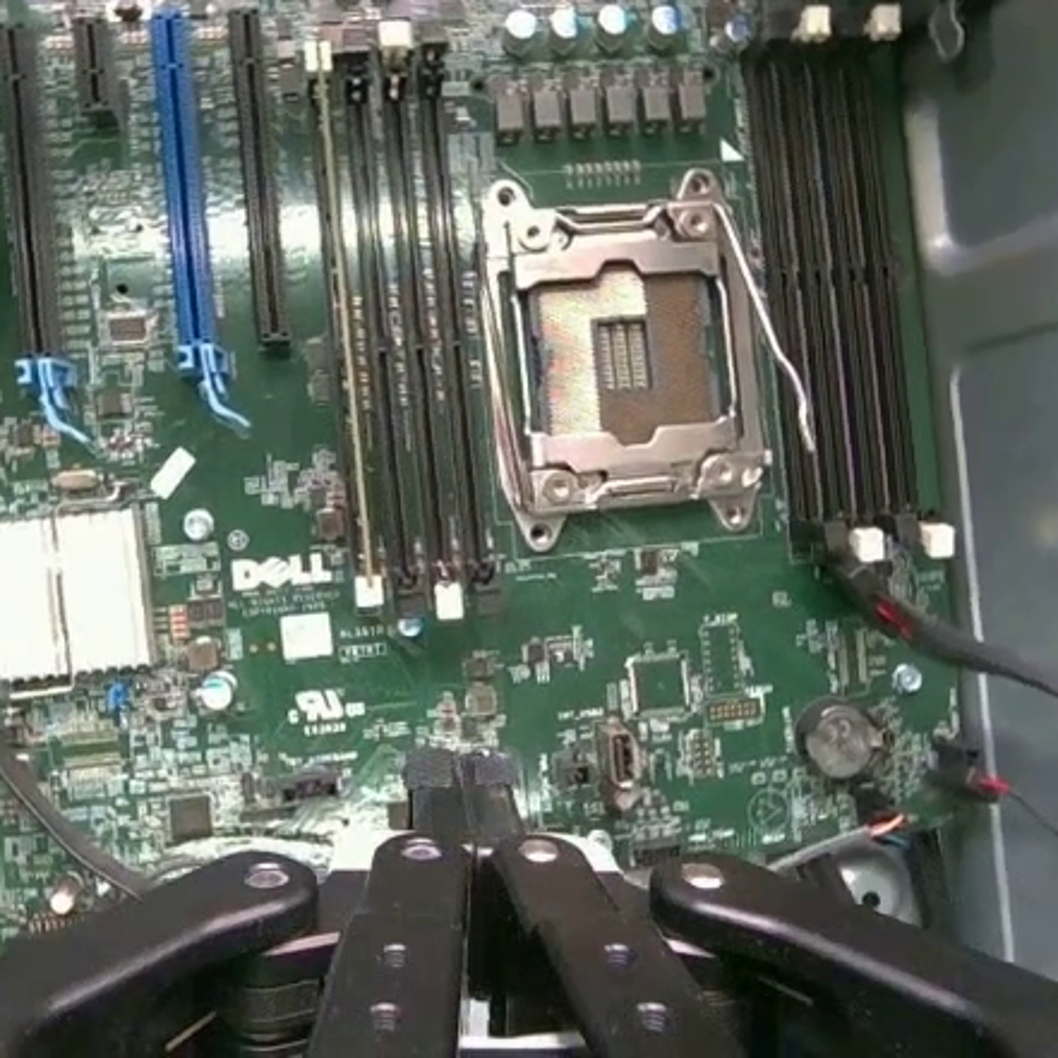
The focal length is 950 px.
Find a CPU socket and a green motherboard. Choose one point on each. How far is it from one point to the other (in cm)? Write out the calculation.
CPU socket: at (617, 308), depth: about 26.4 cm
Green motherboard: at (670, 627), depth: about 26.7 cm
Offset across the image: about 9.1 cm
Depth offset = 26.7 - 26.4 = 0.3 cm
Distance = sqrt(offset across the image^2 + depth offset^2) = sqrt(9.1^2 + 0.3^2) = 9.1 cm
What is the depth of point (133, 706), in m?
0.254
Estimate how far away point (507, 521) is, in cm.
26.3
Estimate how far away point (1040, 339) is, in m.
0.235
